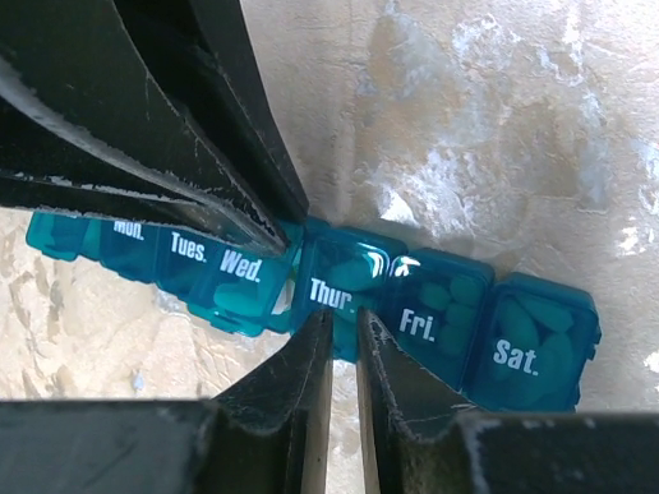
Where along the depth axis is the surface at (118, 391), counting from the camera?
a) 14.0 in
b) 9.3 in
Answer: b
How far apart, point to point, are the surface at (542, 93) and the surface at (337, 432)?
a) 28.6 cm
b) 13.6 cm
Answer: b
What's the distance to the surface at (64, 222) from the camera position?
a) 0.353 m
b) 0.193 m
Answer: b
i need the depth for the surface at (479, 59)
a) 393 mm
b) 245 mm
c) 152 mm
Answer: c
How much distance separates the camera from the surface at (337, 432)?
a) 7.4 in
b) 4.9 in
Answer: a
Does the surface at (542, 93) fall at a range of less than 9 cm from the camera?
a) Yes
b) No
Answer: b
